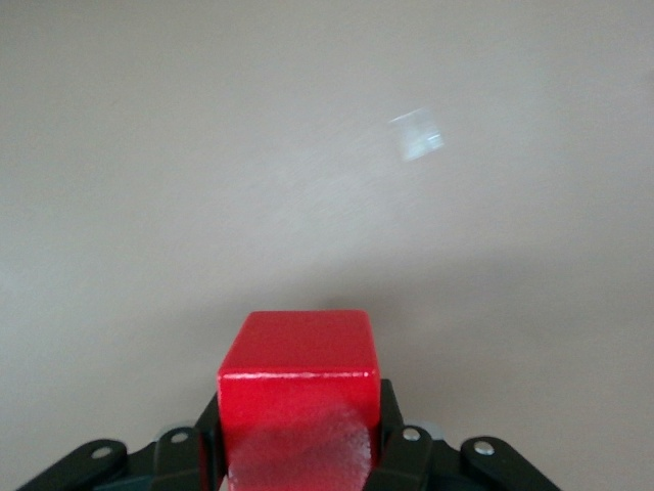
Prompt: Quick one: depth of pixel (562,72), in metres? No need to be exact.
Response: Around 0.26 m

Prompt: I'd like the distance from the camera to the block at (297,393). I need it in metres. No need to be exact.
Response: Around 0.12 m

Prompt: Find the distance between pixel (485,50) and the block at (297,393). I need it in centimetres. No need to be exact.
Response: Around 25 cm

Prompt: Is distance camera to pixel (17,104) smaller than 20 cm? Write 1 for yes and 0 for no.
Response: 0

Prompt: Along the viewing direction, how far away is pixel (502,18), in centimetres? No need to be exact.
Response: Around 26 cm

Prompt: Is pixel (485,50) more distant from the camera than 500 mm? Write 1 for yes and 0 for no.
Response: 0

